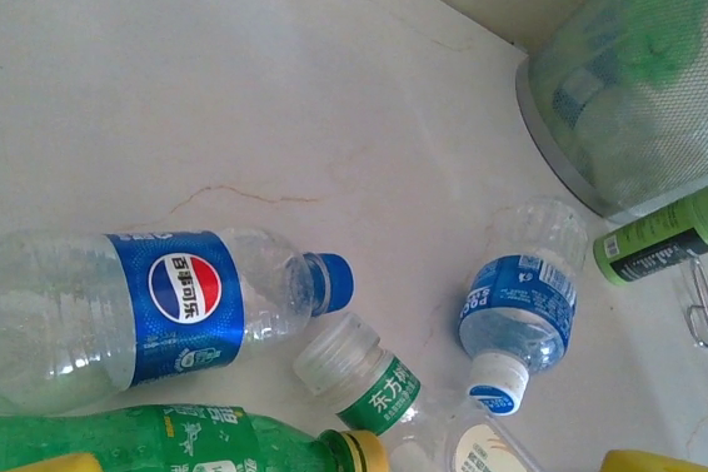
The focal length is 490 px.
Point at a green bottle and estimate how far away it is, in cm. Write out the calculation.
Position in the image: (699, 223)
Edge pixels: (659, 210), (682, 260)
Apparent span = √((682 − 659)² + (260 − 210)²) = 55 px
Real span ≈ 4.5 cm
Depth = focal length × real span / apparent span = 490 × 4.5 / 55 = 40.1 cm
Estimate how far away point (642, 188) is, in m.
0.44
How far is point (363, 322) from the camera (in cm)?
22.7
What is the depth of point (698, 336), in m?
0.51
